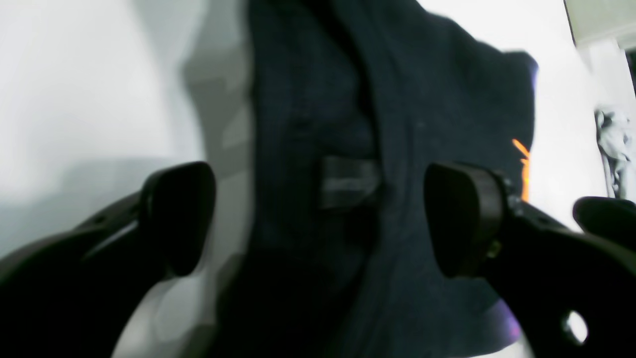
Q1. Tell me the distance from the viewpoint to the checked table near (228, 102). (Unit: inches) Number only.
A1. No checked table visible

Q2. I want to know how far the white table near (90, 90) is from the spot at pixel (14, 66). (Unit: inches) Number only.
A2. 0.9

Q3. how far away is the spot at pixel (55, 138) from the camera in this shot
(Unit: inches) Number only.
A3. 3.8

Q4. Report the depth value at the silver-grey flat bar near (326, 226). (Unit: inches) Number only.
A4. No silver-grey flat bar in this image

